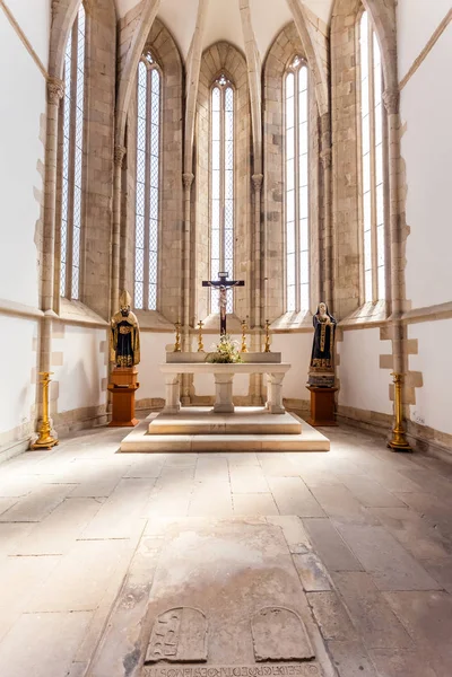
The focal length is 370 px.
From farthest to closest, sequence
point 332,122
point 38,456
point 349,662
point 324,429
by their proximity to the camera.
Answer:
point 332,122 → point 324,429 → point 38,456 → point 349,662

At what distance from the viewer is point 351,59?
9.06 m

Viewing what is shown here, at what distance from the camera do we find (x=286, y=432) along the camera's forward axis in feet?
20.8

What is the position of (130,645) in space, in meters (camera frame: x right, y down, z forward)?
(-0.47, 1.53, 1.82)

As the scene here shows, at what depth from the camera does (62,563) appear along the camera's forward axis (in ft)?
8.66

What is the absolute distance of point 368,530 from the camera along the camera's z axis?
10.3ft

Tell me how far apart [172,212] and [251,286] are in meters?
3.23

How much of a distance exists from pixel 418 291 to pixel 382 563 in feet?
16.3

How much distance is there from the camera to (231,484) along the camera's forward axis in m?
4.29

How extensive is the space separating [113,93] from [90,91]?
58 centimetres

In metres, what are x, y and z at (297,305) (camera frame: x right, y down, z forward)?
(2.08, -0.97, 10.66)

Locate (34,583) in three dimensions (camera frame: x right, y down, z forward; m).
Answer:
(-1.26, 1.62, 2.41)

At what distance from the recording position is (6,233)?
18.5ft

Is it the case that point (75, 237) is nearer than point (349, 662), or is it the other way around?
point (349, 662)

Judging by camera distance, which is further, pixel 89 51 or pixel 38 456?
pixel 89 51

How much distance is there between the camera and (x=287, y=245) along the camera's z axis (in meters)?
10.9

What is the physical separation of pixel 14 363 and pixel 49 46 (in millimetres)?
6020

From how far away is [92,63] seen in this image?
8984 mm

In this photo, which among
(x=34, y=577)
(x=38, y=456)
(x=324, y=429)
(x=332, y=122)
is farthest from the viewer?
(x=332, y=122)

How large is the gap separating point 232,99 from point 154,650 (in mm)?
13579

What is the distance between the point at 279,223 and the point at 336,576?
9895 mm

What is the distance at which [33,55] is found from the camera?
6324mm

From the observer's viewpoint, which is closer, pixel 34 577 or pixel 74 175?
pixel 34 577
